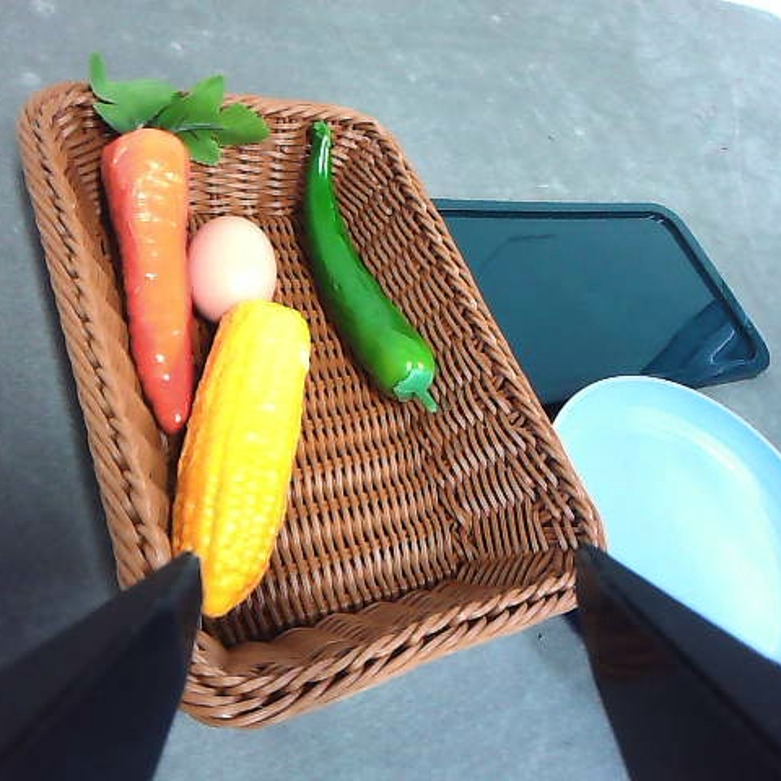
Operator: Which of the green pepper at (x=362, y=300) or the carrot would a right-to-left scan of the image pass over first? Answer in JSON.
Robot: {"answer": "the green pepper"}
Operator: Would a small move of the gripper to the camera's left take it farther from the corn? Answer in JSON.
Robot: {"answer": "no"}
Operator: Interpolating halfway from the pale egg at (x=231, y=267) toward the green pepper at (x=362, y=300), is the new point to the left or right of where you started? Answer in JSON.
Robot: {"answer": "right"}
Operator: To drag the carrot toward the centre of the photo, which way should it be pulled, right or left? Answer in JSON.
Robot: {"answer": "right"}
Operator: If a vertical line through the gripper splits the frame and I delete the piece holding the corn, is it the left or right piece that gets deleted? Answer in JSON.
Robot: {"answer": "left"}
Operator: To get the pale egg at (x=231, y=267) more centred, should the arm rotate the camera a bit left? Answer in JSON.
Robot: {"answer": "yes"}
